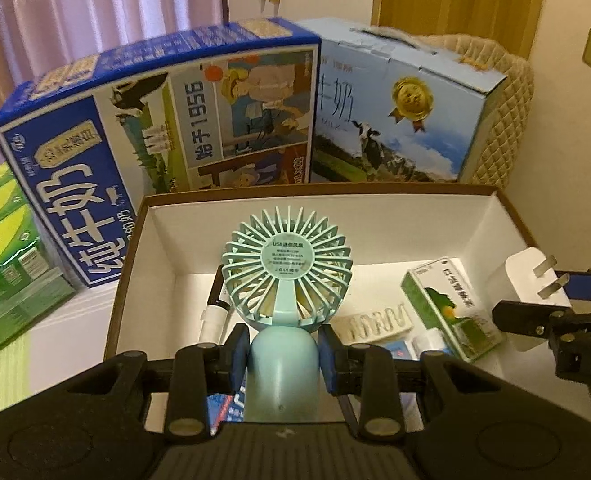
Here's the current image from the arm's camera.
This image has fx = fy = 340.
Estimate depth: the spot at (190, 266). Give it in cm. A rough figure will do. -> 34 cm
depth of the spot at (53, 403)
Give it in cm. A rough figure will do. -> 5 cm
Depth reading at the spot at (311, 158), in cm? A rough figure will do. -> 34 cm
